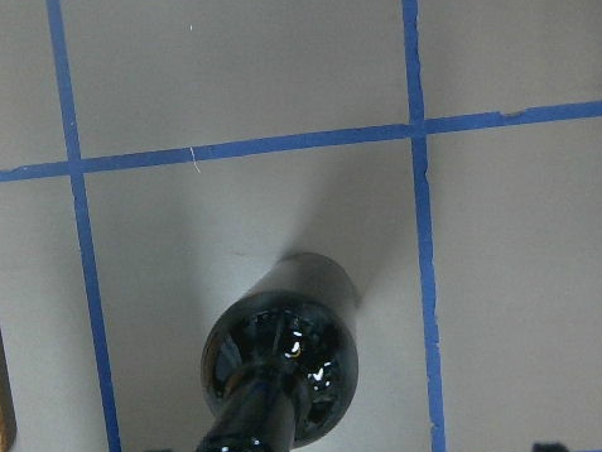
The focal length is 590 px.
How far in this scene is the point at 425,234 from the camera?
40.4 cm

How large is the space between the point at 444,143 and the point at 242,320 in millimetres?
208

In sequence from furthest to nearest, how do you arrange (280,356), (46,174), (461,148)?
(46,174) > (461,148) > (280,356)

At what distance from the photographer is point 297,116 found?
404 mm

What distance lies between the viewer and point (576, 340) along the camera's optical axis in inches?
15.76

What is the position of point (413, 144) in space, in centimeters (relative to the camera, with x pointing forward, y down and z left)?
(39.8, -5.5, -7.6)

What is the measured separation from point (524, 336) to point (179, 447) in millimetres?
265

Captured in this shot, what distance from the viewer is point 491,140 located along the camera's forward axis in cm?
39.3

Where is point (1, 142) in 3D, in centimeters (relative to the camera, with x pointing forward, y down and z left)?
(42.7, -6.1, 21.6)

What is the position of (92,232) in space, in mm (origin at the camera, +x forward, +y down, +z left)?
(428, 5, 151)

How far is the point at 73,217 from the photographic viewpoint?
42.8cm

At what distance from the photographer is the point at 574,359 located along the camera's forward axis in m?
0.402

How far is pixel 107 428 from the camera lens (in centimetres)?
44.3

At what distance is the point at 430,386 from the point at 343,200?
5.78 inches

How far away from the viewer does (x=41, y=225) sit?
1.415ft

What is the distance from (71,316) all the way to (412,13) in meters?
0.323

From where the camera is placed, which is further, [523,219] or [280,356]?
[523,219]

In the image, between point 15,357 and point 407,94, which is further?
point 15,357

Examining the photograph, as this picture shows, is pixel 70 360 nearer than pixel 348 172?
No

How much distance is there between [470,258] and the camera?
40.2 centimetres

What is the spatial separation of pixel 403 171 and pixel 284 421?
236 millimetres

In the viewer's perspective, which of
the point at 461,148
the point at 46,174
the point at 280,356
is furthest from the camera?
the point at 46,174

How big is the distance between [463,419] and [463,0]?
0.940 ft
